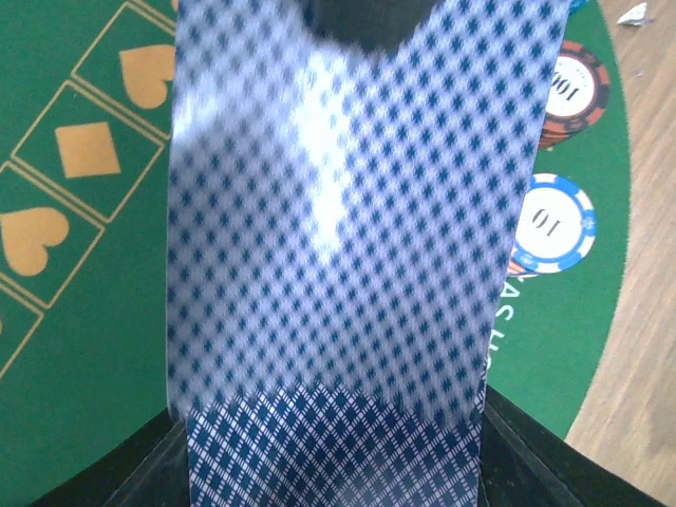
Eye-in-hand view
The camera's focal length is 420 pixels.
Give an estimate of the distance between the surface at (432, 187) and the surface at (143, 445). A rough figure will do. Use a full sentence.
The vector from the surface at (432, 187) to the surface at (143, 445) has a length of 63 millimetres.
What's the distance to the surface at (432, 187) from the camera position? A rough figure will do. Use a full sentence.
The range from the camera to the surface at (432, 187) is 74 millimetres.
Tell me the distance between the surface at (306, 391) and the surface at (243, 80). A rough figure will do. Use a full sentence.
The distance separating the surface at (306, 391) and the surface at (243, 80) is roughly 57 millimetres.
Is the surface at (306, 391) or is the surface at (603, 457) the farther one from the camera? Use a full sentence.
As for the surface at (306, 391) and the surface at (603, 457), the farther away is the surface at (603, 457).
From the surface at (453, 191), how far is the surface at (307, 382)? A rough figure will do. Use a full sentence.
The distance from the surface at (453, 191) to the surface at (307, 382) is 45 millimetres.
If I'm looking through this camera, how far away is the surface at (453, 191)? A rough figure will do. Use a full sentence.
From the lens, the surface at (453, 191) is about 74 millimetres away.
